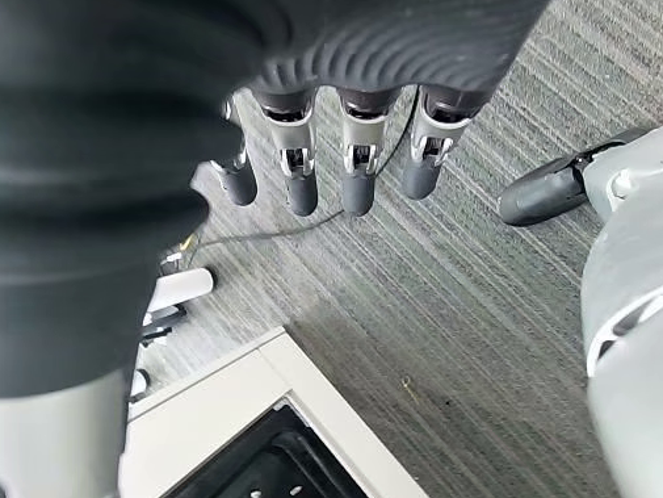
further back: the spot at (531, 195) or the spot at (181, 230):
spot at (531, 195)
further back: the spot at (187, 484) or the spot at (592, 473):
spot at (592, 473)
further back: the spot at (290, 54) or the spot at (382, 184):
spot at (382, 184)
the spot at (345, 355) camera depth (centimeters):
79.3
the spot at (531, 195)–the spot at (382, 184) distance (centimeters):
22.6
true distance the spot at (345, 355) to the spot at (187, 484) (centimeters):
37.6
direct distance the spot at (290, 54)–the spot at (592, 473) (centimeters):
78.1
